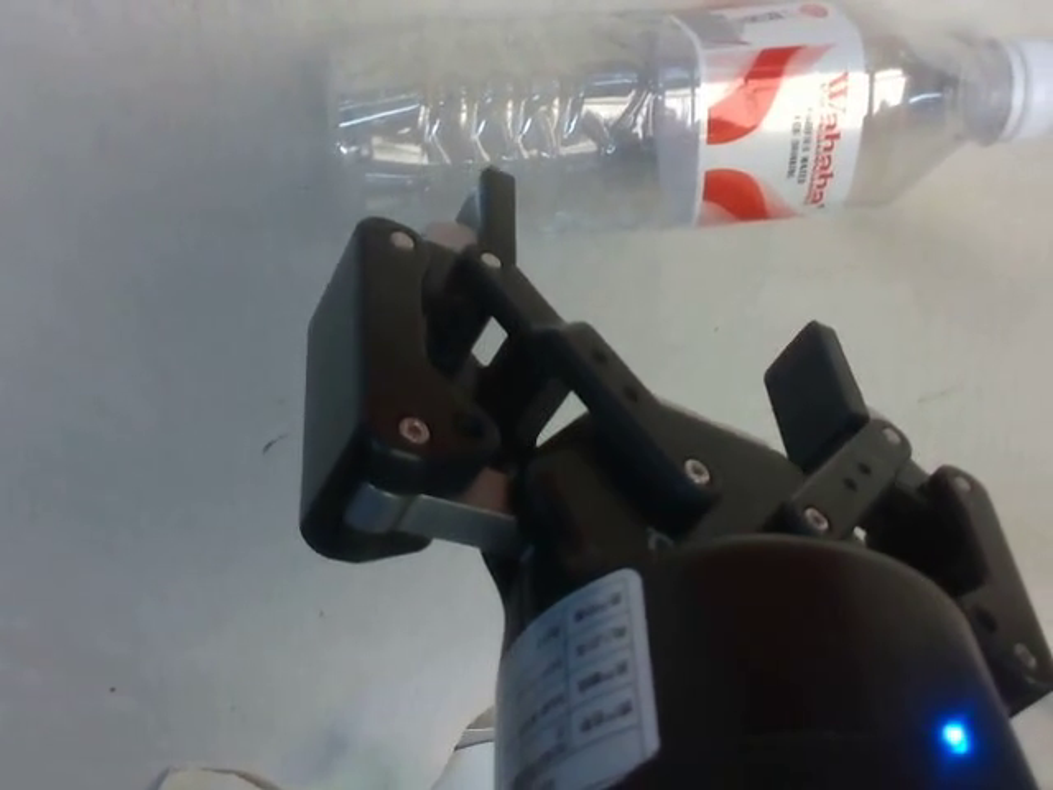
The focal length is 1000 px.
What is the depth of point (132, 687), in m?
0.551
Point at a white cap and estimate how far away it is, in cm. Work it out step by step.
Position in the image: (1029, 122)
Edge pixels: (1026, 40), (1026, 139)
Apparent size = 139 - 40 = 99 px
Real size ≈ 3.0 cm
Distance = focal length * real size / apparent size = 1000 * 3.0 / 99 = 30.3 cm
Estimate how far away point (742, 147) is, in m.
0.294
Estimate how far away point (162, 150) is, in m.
0.344
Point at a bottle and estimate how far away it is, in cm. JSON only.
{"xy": [736, 114], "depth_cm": 29.0}
